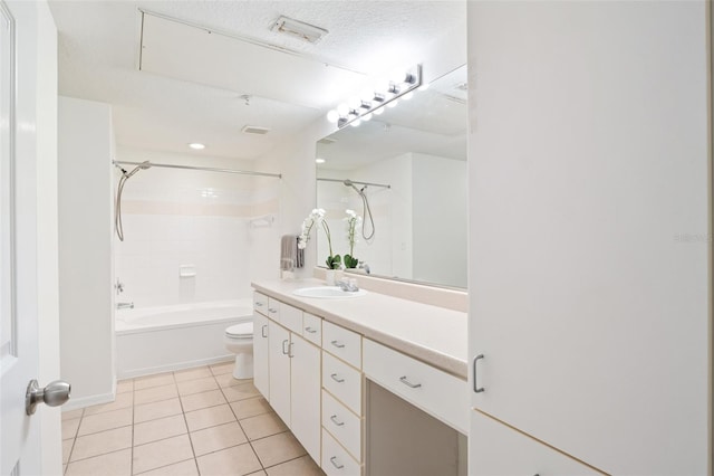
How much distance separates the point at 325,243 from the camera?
2908mm

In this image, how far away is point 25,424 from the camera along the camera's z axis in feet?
2.07

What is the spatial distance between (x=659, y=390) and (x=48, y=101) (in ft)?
7.32

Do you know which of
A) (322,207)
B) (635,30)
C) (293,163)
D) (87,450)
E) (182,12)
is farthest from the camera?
(293,163)

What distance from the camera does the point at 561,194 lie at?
0.70 meters

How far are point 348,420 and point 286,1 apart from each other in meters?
1.79

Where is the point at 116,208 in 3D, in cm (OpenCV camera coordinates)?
(-239, -29, 352)

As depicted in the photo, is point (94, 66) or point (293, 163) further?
point (293, 163)

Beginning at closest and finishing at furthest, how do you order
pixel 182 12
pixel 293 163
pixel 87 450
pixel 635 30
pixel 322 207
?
pixel 635 30, pixel 182 12, pixel 87 450, pixel 322 207, pixel 293 163

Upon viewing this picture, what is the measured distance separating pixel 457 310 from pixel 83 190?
2681 mm

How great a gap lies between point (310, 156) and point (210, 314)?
2.25 meters

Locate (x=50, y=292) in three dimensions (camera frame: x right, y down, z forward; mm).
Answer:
(-1318, 233, 1526)

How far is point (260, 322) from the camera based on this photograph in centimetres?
259

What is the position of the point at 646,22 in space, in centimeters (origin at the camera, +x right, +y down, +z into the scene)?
(47, -35, 58)

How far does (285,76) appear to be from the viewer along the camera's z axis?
7.31 feet

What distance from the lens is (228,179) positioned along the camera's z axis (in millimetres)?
4594

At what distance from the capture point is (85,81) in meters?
2.28

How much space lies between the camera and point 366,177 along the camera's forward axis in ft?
8.05

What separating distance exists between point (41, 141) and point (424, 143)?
1.74m

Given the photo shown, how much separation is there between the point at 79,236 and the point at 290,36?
82.0 inches

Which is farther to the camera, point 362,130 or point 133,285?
point 133,285

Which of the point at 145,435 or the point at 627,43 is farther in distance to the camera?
the point at 145,435

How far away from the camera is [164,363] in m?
3.29
